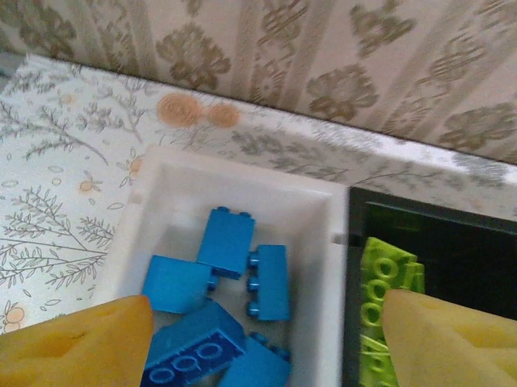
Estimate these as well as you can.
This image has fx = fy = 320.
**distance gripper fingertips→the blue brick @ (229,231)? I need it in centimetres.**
12.1 centimetres

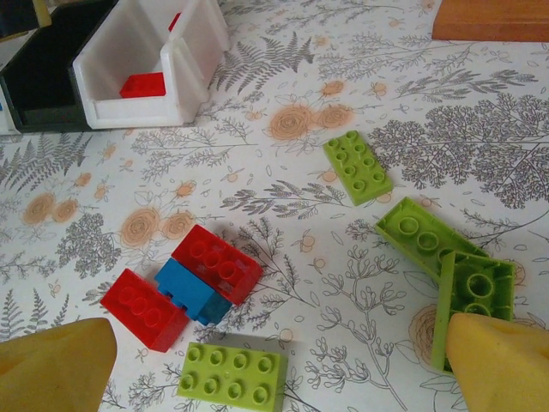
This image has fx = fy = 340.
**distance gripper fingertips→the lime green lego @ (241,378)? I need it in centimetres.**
12.8 centimetres

